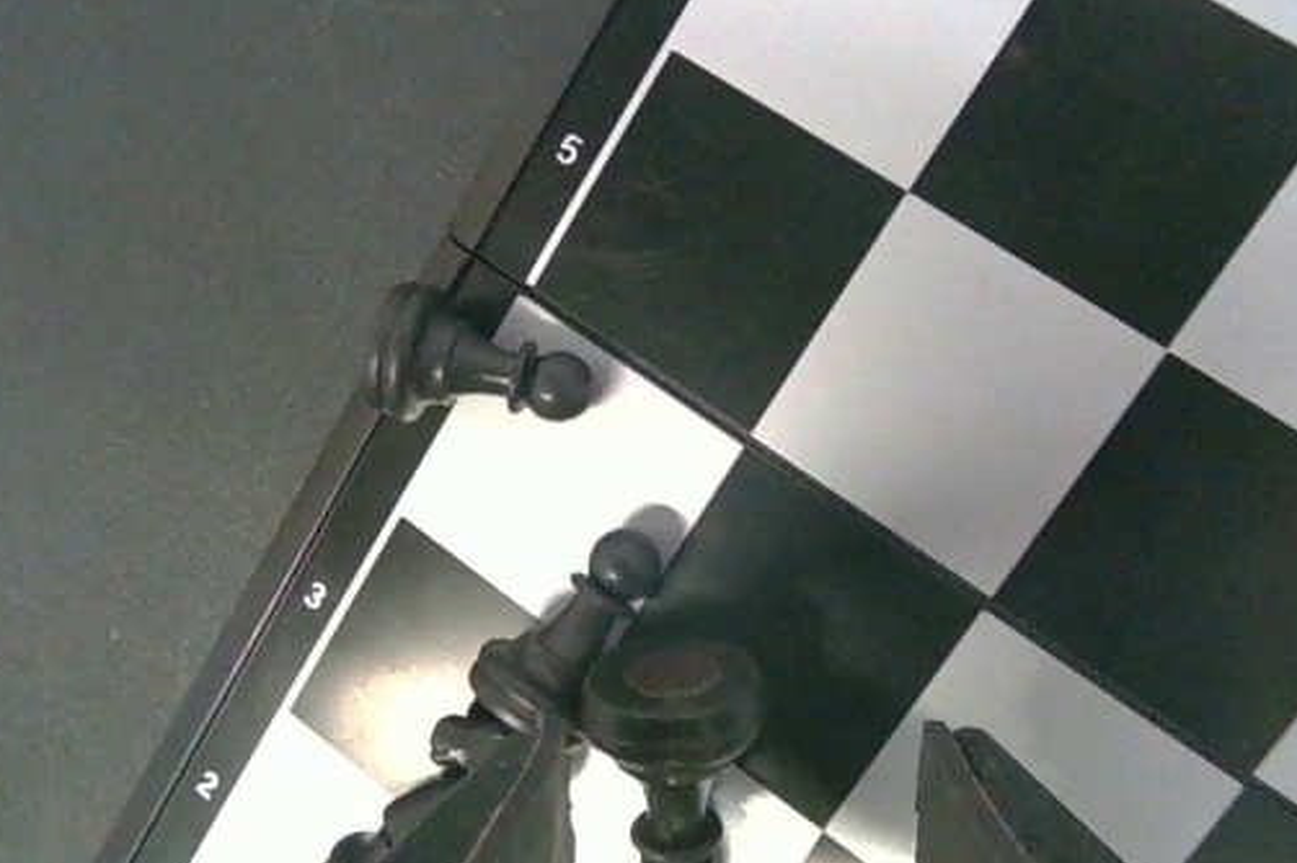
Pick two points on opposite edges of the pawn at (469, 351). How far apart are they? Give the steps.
Physical span ≈ 2.3 cm
Endpoints: (370, 351), (569, 351)
Apparent span = 569 − 370 = 199 px
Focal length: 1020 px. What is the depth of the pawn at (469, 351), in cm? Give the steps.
Distance from the camera = focal length × physical span ÷ apparent span = 1020 × 2.3 ÷ 199 = 11.8 cm
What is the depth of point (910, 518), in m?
0.110
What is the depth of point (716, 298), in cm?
11.5
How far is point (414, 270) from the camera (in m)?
0.140
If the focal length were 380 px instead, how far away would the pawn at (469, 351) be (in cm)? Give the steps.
Distance from the camera = focal length × physical span ÷ apparent span = 380 × 2.3 ÷ 199 = 4.4 cm
